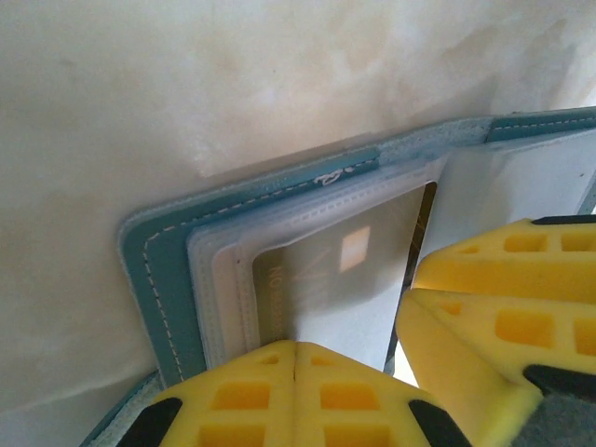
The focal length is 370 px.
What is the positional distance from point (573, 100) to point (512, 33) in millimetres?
68

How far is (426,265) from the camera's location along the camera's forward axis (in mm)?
105

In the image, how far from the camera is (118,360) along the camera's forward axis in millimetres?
75

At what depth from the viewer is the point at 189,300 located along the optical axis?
0.071 meters

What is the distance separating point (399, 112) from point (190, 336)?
2.72 inches

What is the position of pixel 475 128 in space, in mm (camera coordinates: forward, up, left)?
(102, 28, -51)

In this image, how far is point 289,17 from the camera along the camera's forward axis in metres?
0.060

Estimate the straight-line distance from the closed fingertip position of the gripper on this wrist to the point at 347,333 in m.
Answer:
0.022

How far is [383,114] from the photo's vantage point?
84mm

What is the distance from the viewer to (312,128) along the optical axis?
74mm

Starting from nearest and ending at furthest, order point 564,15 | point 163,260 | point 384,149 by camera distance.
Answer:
point 163,260
point 384,149
point 564,15

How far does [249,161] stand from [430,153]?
52mm

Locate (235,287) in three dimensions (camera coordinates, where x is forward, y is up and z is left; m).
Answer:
(0.072, -0.012, 0.011)

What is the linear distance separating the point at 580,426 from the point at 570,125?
0.101 m

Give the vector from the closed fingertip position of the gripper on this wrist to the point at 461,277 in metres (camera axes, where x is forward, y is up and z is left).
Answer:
(0.007, 0.020, -0.046)

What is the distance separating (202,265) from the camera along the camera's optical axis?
67 millimetres

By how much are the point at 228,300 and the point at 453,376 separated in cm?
5.1

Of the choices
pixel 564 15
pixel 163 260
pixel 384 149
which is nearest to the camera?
pixel 163 260

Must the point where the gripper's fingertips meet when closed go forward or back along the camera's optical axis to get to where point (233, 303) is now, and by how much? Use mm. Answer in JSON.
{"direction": "back", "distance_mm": 20}

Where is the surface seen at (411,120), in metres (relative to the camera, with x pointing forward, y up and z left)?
(0.091, 0.026, -0.030)

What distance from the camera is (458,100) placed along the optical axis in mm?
98

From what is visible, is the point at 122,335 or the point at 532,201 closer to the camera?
the point at 122,335

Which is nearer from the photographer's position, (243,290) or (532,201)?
(243,290)

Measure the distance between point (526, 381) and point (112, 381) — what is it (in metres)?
0.080

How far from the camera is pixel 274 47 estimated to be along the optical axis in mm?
61

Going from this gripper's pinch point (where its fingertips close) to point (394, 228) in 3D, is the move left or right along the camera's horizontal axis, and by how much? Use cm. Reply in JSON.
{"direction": "right", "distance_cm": 2.7}

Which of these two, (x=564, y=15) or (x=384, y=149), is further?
(x=564, y=15)
